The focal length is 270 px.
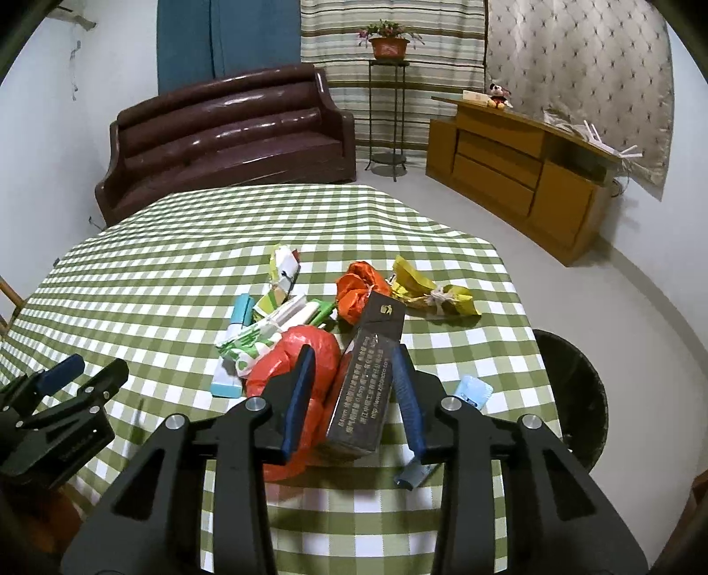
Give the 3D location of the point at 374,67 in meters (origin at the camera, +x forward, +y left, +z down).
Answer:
(1.406, -0.134, -1.492)

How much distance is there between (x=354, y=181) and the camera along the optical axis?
1725mm

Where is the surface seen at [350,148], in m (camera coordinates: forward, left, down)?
(1.566, 0.026, -0.870)

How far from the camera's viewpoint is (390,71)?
1.417 metres

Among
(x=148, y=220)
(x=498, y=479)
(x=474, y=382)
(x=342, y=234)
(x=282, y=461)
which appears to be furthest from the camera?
(x=148, y=220)

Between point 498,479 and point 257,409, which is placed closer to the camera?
point 257,409

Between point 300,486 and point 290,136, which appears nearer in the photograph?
point 300,486

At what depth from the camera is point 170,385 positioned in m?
0.147

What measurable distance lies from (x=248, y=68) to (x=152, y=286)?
2050mm

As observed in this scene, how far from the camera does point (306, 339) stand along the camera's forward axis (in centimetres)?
12.3

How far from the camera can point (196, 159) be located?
1425 millimetres

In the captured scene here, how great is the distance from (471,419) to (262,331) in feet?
0.408

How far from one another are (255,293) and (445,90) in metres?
2.059

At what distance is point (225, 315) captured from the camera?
0.639 feet

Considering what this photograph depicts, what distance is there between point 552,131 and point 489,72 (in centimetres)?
100.7

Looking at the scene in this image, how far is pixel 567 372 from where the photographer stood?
0.264 metres

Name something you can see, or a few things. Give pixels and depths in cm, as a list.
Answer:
- checked tablecloth (155, 266): 24.8 cm
- black bin (575, 389): 24.9 cm
- green-and-white wrapper (248, 345): 14.8 cm
- dark carton (370, 381): 10.6 cm
- yellow wrapper (425, 292): 18.4 cm
- orange bag (322, 351): 12.2 cm

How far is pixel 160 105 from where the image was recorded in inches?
46.29
